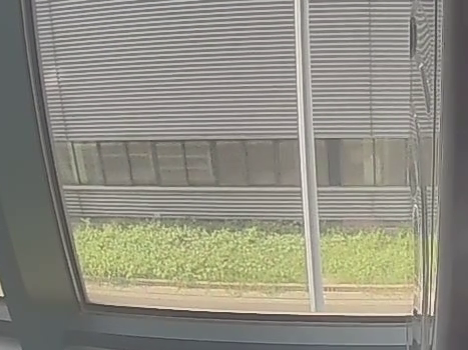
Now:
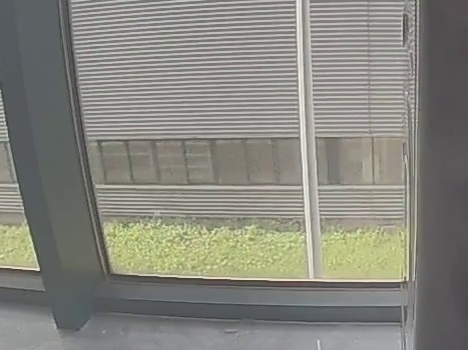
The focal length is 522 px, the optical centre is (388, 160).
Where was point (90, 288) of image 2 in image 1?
[63, 318]
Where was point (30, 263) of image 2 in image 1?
out of view
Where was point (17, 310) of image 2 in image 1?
out of view
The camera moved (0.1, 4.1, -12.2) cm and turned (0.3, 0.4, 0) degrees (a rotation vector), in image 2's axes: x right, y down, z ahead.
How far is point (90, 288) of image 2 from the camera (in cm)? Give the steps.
Match in image 1: (63, 318)
Lens distortion: too large to triangulate
Depth by eye ~ 103.7 cm
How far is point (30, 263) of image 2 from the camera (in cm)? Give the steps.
Match in image 1: out of view, so can't triangulate
Depth by eye ~ 109.6 cm
